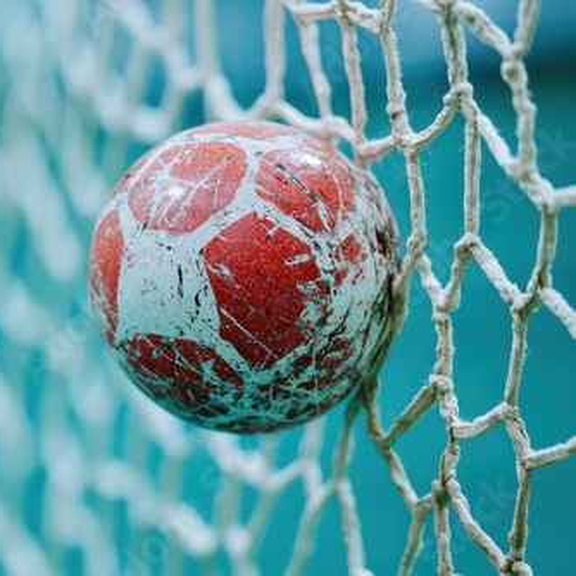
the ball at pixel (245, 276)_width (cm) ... 18.5
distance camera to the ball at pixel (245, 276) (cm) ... 84.9
